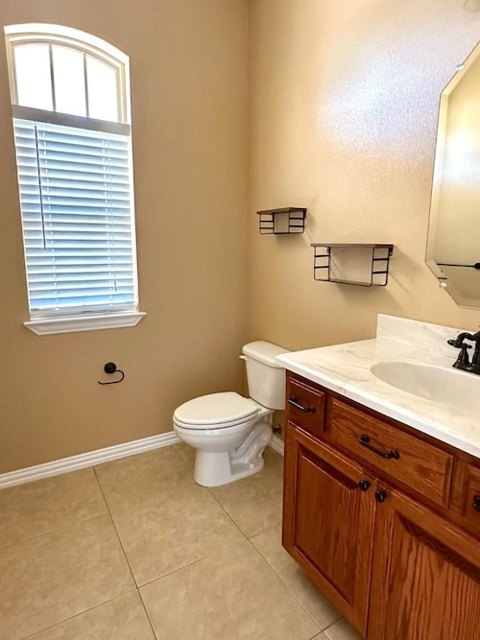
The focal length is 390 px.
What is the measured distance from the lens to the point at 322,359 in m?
1.45

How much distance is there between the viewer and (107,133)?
2.26m

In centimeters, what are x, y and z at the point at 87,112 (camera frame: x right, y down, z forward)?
(-86, -118, 221)

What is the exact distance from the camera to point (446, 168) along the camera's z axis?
1441 millimetres

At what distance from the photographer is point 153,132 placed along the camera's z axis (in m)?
2.32

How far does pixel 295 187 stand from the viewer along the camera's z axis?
87.7 inches

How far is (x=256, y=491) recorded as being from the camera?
2182mm

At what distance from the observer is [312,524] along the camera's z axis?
1409mm

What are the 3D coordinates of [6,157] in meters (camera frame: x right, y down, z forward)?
(-1.18, -0.82, 1.99)

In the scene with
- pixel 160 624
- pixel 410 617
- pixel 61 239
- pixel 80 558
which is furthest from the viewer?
pixel 61 239

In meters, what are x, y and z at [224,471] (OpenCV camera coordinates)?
(-0.09, 0.87, 2.25)

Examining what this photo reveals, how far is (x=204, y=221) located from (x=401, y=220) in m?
1.34

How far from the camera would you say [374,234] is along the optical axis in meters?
1.76

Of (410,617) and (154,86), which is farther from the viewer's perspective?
(154,86)

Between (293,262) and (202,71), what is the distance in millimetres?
1330

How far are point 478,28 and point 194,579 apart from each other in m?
2.34

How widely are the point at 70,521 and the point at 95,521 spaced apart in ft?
0.40

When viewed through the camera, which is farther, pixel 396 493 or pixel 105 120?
pixel 105 120

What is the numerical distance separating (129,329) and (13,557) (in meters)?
1.24

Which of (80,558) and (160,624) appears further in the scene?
(80,558)

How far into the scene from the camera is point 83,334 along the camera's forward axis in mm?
2321

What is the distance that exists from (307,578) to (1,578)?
1.27m

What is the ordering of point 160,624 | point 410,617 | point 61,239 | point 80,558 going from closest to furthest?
point 410,617 < point 160,624 < point 80,558 < point 61,239
